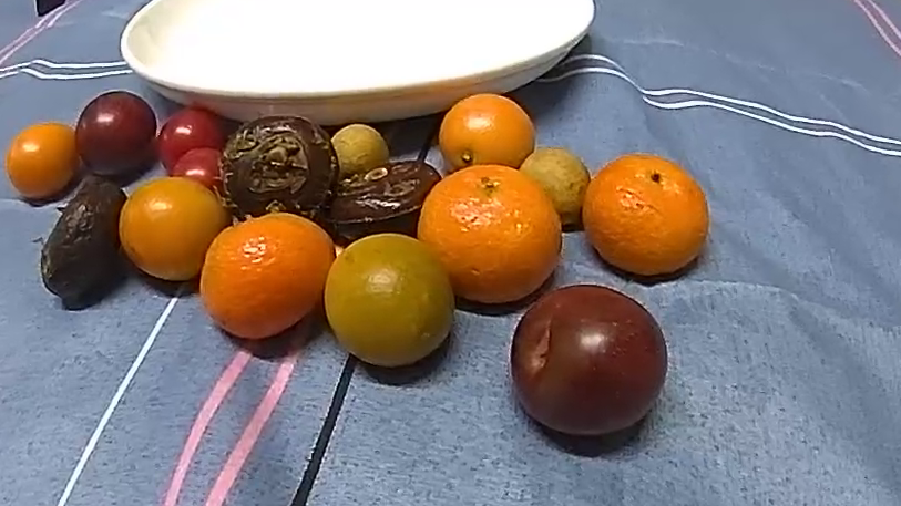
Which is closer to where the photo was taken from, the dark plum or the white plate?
It's the dark plum.

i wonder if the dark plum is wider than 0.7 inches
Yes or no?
Yes

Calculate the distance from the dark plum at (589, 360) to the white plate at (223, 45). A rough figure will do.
roughly 12 inches

